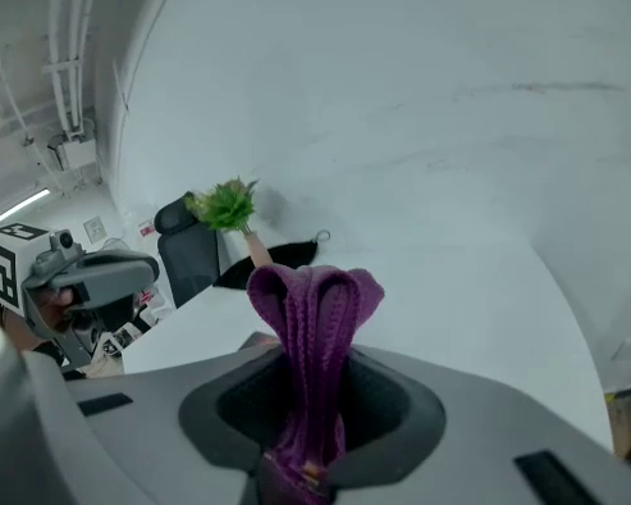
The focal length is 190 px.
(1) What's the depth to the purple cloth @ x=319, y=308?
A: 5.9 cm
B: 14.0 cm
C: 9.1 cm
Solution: C
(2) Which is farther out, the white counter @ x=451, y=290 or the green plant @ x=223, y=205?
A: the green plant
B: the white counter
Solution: A
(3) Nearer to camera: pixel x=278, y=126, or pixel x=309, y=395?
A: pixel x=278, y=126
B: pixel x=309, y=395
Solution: B
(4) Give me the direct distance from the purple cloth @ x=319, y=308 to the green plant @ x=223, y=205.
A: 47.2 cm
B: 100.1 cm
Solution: A
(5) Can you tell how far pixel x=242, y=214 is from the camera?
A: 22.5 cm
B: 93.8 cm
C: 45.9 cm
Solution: C
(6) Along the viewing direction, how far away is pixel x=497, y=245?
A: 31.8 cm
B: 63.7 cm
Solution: A
